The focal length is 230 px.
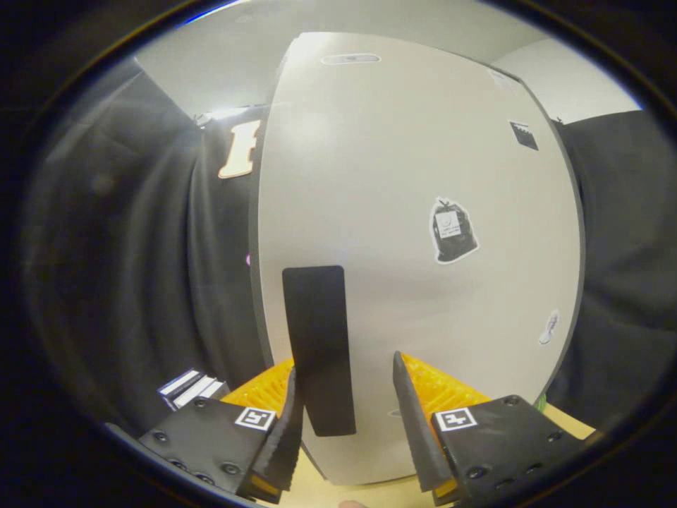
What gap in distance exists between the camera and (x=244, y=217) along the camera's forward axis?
0.698m

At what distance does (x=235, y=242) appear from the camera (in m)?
0.692

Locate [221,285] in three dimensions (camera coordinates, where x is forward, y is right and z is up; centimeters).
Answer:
(67.9, -38.2, -11.1)

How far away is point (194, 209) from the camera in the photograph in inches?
27.45

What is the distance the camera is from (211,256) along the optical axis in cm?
68.6

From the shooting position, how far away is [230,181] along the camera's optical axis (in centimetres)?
70.7

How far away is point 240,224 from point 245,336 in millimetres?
412

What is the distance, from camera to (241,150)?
27.44 inches

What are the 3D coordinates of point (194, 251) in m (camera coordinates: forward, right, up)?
(0.683, -0.497, 0.015)

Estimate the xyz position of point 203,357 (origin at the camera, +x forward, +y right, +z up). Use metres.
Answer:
(0.648, -0.501, -0.412)

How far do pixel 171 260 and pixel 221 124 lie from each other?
659mm

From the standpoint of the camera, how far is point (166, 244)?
60.8cm

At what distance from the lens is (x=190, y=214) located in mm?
695

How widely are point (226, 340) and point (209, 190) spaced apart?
23.28 inches

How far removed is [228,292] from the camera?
2.222 feet

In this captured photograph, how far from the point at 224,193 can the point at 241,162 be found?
13.4 centimetres
